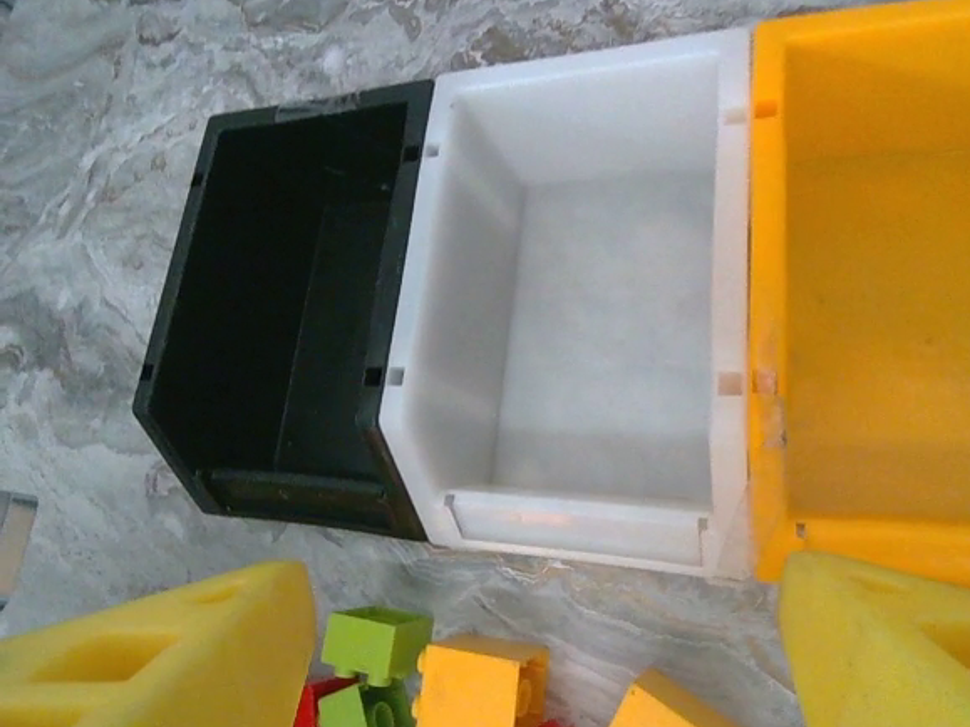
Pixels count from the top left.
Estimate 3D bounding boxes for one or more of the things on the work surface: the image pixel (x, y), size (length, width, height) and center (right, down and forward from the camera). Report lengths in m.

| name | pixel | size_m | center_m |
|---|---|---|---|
| white plastic bin | [567, 371] | [0.175, 0.118, 0.079] | [0.040, -0.017, 0.248] |
| black plastic bin | [262, 384] | [0.174, 0.115, 0.079] | [-0.068, -0.018, 0.300] |

